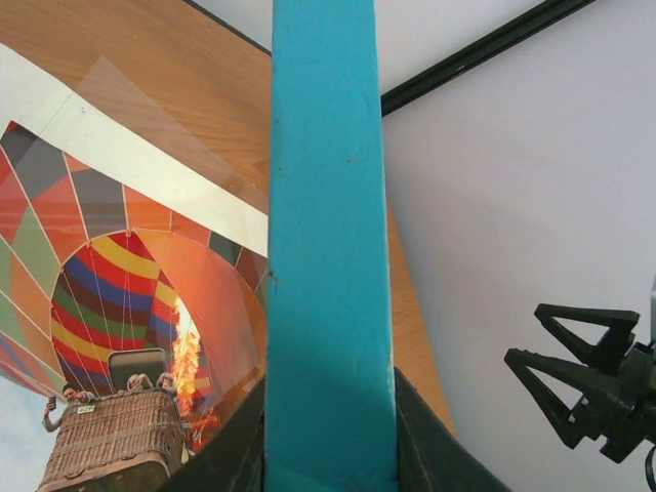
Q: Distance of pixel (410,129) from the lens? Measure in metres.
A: Approximately 0.785 metres
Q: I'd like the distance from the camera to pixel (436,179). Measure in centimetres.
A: Approximately 75.0 centimetres
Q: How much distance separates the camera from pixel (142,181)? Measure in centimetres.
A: Approximately 32.3 centimetres
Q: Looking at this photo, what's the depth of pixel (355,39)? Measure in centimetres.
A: Approximately 8.6 centimetres
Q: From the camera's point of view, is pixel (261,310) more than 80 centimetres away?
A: No
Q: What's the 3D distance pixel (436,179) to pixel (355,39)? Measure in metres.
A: Approximately 0.698 metres
